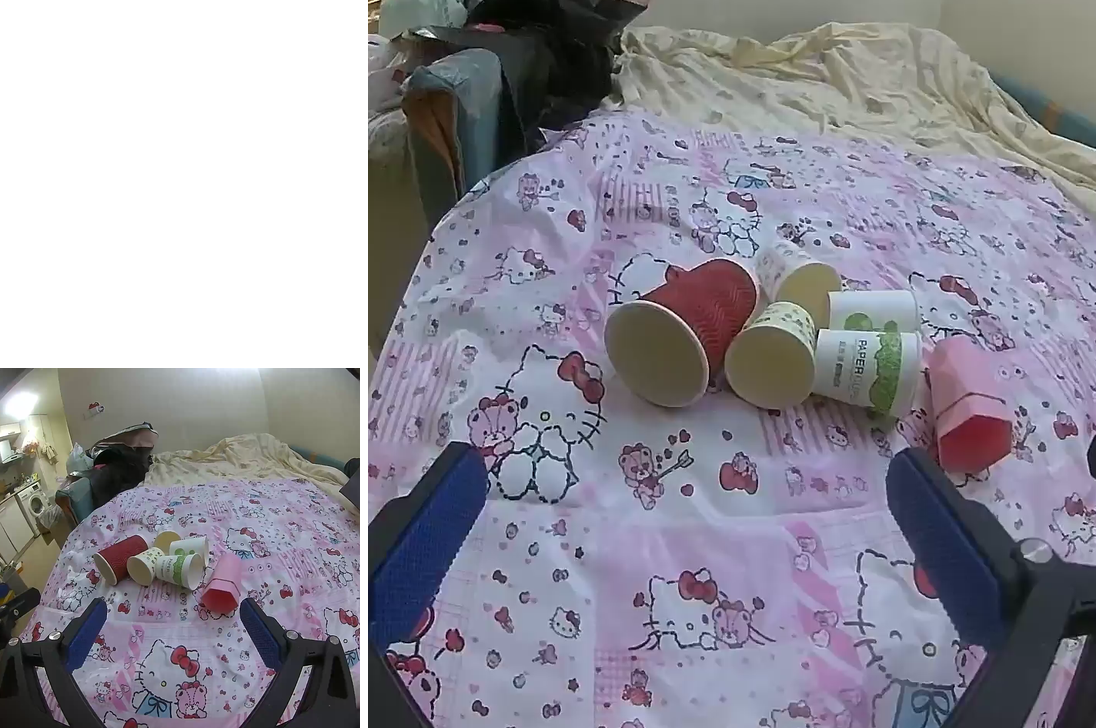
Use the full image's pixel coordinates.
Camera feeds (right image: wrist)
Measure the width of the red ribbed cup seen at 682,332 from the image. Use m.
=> 0.076 meters
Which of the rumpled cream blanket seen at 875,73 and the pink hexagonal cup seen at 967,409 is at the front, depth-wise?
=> the pink hexagonal cup
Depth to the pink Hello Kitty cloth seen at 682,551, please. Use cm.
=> 26.2 centimeters
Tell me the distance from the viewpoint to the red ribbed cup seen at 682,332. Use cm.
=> 31.2 centimeters
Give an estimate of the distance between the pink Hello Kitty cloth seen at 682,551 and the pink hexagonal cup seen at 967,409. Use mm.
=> 227 millimeters
